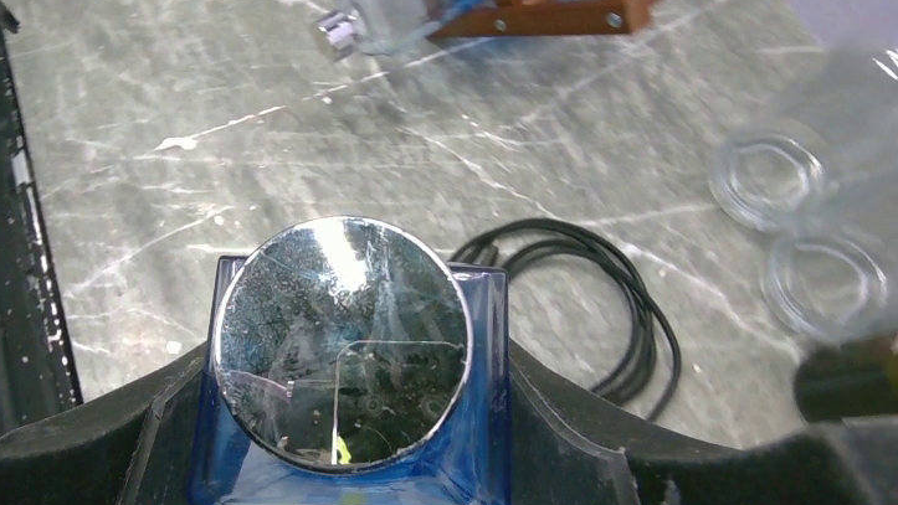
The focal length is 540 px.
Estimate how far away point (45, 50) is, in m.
0.492
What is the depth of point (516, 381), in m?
0.103
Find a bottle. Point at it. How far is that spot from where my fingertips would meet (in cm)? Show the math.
Where the fingertips would meet: pixel (361, 337), depth ≈ 14.9 cm
Bottle: pixel (393, 10), depth ≈ 40.3 cm
Forward = object depth − fingertip depth = 40.3 − 14.9 = 25.4 cm
Right of the fingertips ≈ 1.4 cm
Down from the fingertips ≈ -21.3 cm
Straight-line distance = √(forward² + right² + down²) = √(25.4² + 1.4² + (-21.3)²) = 33.2 cm
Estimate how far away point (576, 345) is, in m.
0.408
